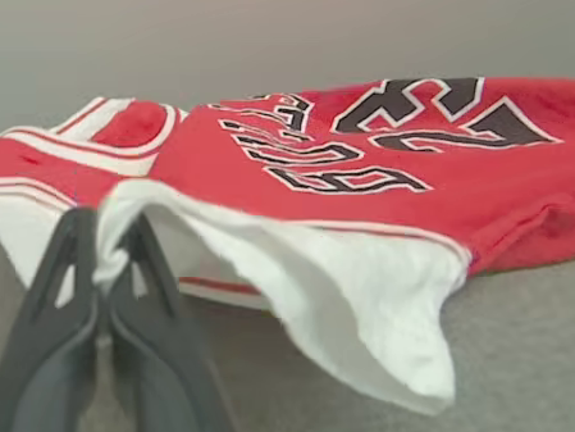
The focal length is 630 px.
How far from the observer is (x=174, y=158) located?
28.4 centimetres

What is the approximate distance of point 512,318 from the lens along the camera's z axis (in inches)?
9.81

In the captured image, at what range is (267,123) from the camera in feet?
1.091

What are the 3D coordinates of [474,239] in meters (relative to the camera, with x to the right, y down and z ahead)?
(0.065, 0.008, 0.263)

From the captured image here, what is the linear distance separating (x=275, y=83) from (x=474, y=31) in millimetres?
188

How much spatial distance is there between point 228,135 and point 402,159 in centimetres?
7.9

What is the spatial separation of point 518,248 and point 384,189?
52 mm

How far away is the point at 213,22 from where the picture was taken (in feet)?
1.594

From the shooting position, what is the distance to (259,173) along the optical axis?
28.5 cm

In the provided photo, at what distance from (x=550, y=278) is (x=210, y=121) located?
15.6 centimetres

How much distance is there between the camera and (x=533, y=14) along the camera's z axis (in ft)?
2.104

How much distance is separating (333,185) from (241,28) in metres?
0.261

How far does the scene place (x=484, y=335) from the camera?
0.241 metres

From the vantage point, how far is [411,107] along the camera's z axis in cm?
36.6

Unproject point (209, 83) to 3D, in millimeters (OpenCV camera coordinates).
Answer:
(-62, -110, 522)

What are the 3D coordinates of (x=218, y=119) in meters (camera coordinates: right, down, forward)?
(-0.034, -0.049, 0.323)

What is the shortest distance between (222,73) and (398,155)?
243 mm

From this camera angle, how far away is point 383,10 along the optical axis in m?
0.558
